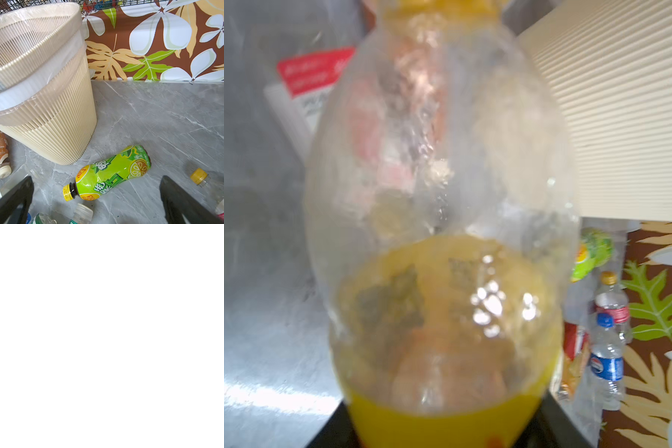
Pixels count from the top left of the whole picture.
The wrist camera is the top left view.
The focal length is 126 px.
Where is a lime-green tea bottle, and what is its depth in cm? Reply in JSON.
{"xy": [110, 174], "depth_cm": 27.2}
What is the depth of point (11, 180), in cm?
36.7
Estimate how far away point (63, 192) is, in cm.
28.1
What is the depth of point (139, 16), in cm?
38.4
